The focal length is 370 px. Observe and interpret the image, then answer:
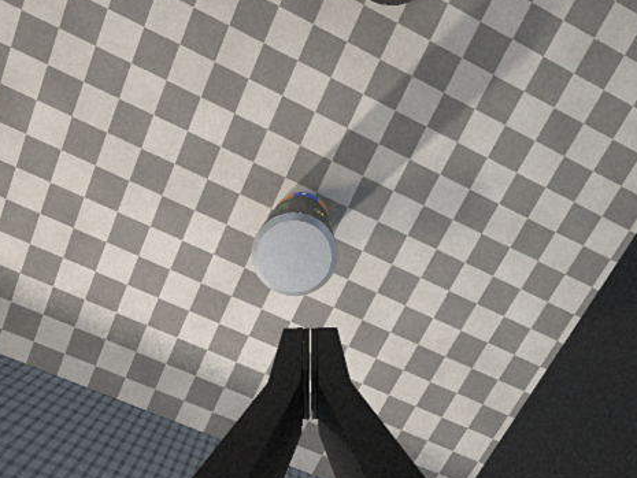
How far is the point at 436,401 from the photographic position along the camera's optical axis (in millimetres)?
399

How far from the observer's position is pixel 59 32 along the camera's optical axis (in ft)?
1.025

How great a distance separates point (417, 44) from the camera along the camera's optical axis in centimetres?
31.9

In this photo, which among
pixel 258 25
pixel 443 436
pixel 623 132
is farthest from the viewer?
pixel 443 436

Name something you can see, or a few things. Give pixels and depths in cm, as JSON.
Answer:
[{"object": "can", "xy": [296, 247], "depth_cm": 22.0}]

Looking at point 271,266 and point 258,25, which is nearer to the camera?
point 271,266

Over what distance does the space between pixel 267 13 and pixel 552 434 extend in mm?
1459

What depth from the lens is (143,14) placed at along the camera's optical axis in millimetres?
310

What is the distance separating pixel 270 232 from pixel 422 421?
0.310m

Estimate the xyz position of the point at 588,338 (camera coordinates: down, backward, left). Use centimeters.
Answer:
(30.5, -112.9, -82.5)

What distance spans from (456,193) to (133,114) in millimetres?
307

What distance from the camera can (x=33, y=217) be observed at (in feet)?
1.141

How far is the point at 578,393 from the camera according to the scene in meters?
1.171

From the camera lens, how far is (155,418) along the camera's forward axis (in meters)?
0.703

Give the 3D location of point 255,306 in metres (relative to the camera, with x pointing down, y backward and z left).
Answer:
(0.067, -0.371, 0.064)

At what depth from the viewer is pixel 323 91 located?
0.326 m

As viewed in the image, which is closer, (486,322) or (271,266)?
(271,266)

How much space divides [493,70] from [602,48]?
0.097 meters
